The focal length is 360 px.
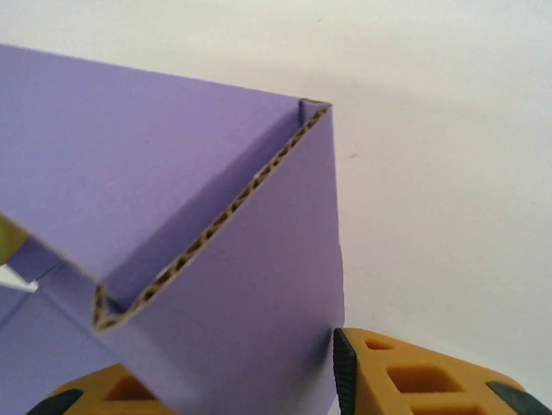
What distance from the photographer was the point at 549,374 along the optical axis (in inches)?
7.18

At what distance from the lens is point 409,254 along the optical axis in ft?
0.72

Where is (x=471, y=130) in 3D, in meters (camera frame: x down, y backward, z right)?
(-0.053, -0.246, 0.136)

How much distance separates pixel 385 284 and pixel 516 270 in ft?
0.25

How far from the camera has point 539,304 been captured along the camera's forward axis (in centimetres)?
19.6

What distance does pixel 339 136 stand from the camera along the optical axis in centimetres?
26.5

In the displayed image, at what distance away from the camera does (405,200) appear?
23.6 centimetres

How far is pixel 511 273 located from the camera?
0.20m

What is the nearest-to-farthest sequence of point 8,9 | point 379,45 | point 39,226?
point 39,226, point 379,45, point 8,9

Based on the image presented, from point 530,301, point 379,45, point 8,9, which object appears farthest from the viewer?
point 8,9

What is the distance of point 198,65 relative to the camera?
32.2 centimetres

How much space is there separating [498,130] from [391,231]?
105 mm

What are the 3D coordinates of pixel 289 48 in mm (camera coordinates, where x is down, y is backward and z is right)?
(-136, -310, 12)

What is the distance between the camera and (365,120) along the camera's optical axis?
26.6 cm

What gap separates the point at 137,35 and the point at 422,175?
0.977 ft

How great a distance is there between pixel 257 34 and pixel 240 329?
0.32 m

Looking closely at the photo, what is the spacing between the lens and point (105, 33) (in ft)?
1.20

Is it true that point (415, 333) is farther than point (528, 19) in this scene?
No

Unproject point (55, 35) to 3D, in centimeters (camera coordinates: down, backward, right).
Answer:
(-17.9, -38.1, -22.9)

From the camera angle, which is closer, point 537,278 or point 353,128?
point 537,278

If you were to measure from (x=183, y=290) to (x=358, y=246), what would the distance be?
193 millimetres

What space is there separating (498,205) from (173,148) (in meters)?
0.23

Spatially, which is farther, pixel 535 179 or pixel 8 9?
pixel 8 9
